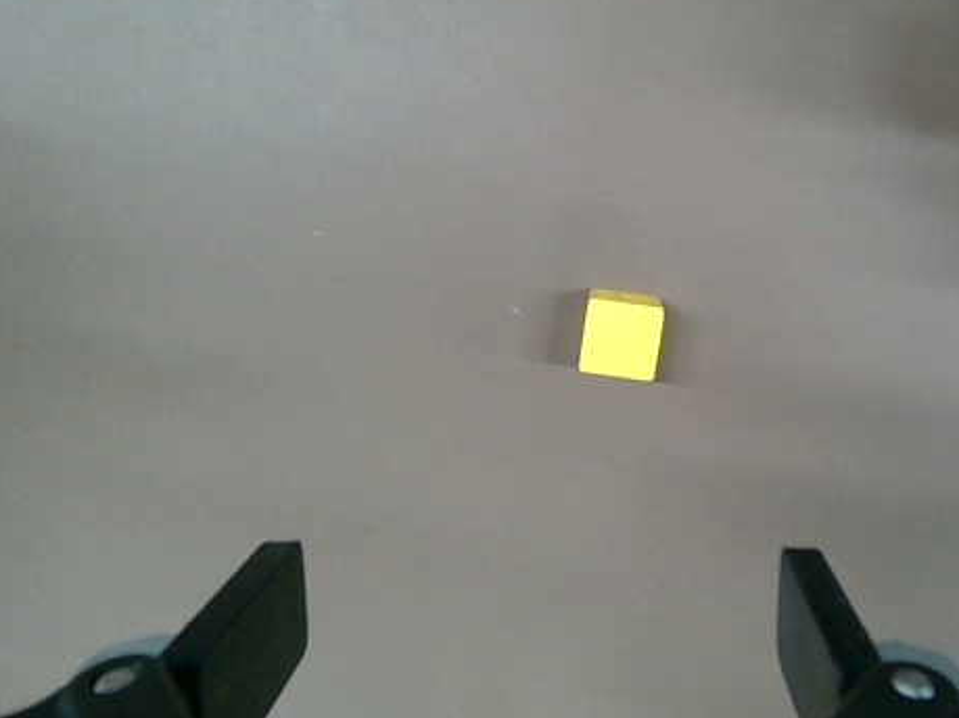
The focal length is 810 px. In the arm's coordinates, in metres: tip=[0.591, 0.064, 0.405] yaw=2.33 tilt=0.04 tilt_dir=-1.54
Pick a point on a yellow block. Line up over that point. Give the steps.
Yellow block: pixel (623, 324)
Spot straight below the gripper: (595, 315)
Offset right in the picture ~ 0.018 m
Offset up in the picture ~ -0.006 m
Picture right, in the arm's axes = (cos(yaw), sin(yaw)) = (cos(2.33), sin(2.33)) = (-0.688, 0.725)
Picture up, in the arm's axes = (-sin(yaw), cos(yaw)) = (-0.725, -0.688)
Move = offset right * picture right + offset up * picture up = 0.018 * (-0.688, 0.725) + (-0.006) * (-0.725, -0.688) = (-0.008, 0.017) m
New position = tip + move = (0.591, 0.064) + (-0.008, 0.017) = (0.583, 0.081) m
Distance to move = sqrt((-0.008)**2 + 0.017**2) = 0.019 m
Lined up before moving (within 0.02 m)? 0.019 < 0.02, so yes
